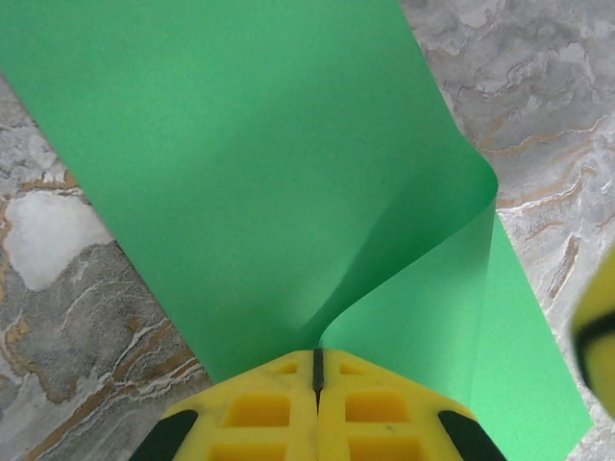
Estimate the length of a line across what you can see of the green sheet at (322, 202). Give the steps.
Physical size ≈ 9.3 cm
Endpoints: (165, 310), (449, 117)
Apparent size = √((449 − 165)² + (310 − 117)²) = 343 px
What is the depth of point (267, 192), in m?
0.092
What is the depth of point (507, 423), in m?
0.119
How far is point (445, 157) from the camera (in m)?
0.110
